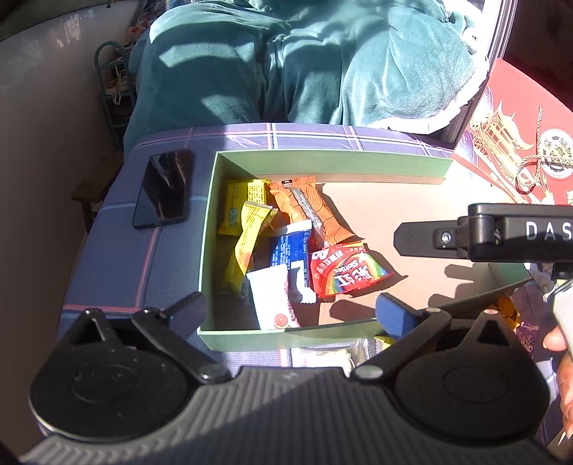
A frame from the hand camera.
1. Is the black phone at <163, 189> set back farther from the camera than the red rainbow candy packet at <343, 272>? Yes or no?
yes
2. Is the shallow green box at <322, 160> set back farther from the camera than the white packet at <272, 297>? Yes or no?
yes
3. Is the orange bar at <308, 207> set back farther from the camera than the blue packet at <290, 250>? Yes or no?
yes
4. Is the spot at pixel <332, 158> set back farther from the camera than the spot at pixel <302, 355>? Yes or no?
yes
